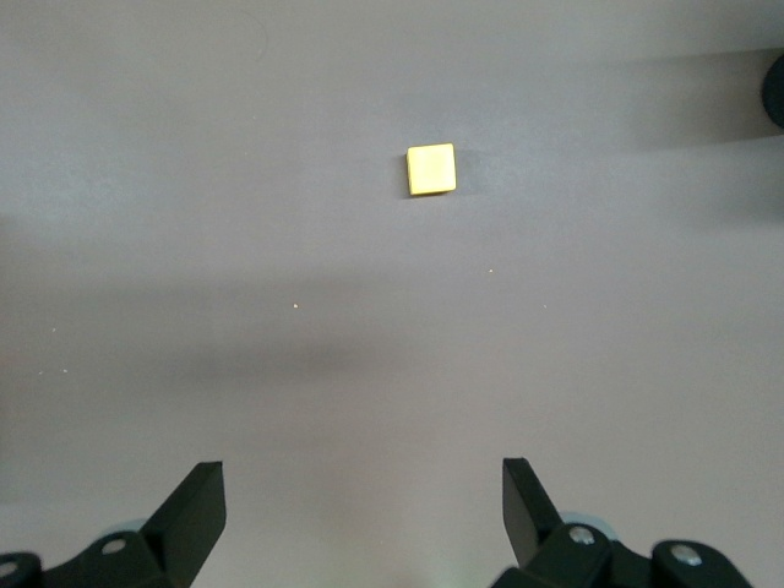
The distance between the lens and the yellow block is 0.51 meters.
Width-wise, the yellow block comes in at 0.05 meters.
